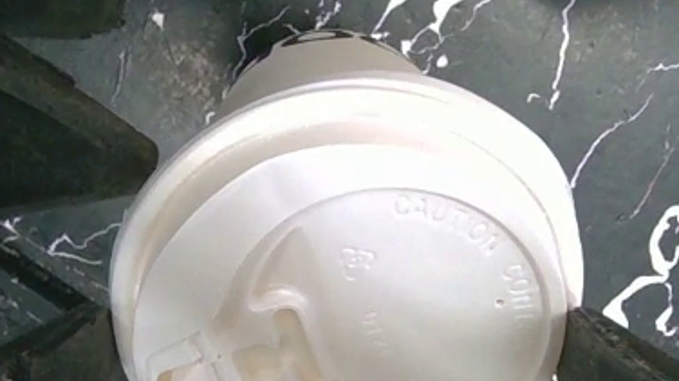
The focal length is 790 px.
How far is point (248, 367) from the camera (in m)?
0.14
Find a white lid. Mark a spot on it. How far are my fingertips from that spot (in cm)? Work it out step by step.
Where the fingertips would meet: pixel (330, 323), depth ≈ 14.9 cm
White lid: pixel (345, 275), depth ≈ 13.5 cm
Forward = object depth - fingertip depth = 13.5 - 14.9 = -1.4 cm
Right of the fingertips ≈ 0.3 cm
Down from the fingertips ≈ -1.0 cm
Total distance = sqrt(forward^2 + right^2 + down^2) = sqrt((-1.4)^2 + 0.3^2 + (-1.0)^2) = 1.7 cm
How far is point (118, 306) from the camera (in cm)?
13.8
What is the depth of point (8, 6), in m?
0.16
